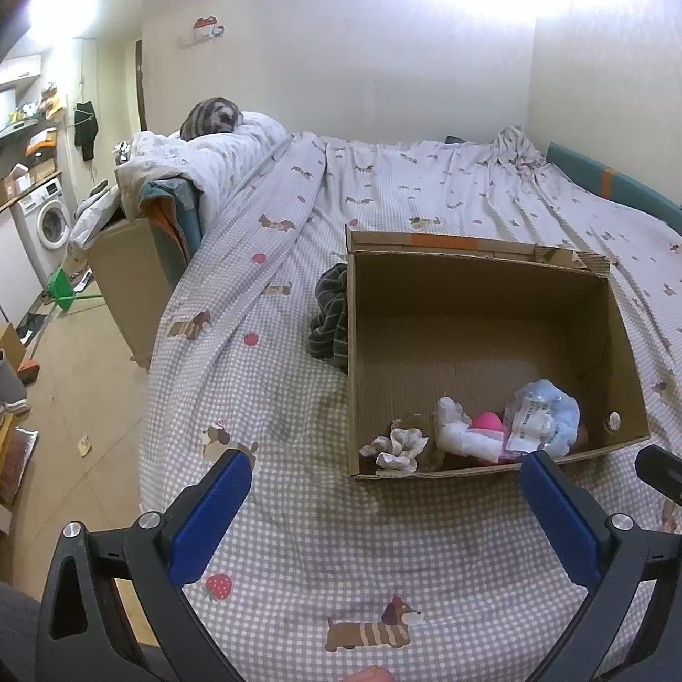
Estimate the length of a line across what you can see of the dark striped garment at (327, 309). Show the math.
Physical size ≈ 11.9 cm
Edge pixels: (327, 270), (328, 363)
Size in the image = √((328 - 327)² + (363 - 270)²) = 93 px
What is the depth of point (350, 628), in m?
0.178
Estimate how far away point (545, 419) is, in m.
0.261
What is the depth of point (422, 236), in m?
0.439
